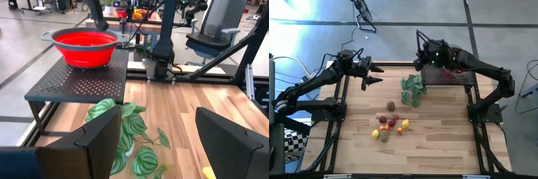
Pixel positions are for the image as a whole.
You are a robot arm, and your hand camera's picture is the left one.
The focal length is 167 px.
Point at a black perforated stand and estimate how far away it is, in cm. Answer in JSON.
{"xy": [77, 82], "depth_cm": 43.5}
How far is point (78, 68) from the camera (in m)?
0.50
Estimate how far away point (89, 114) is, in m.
0.36
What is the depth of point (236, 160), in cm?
6.7
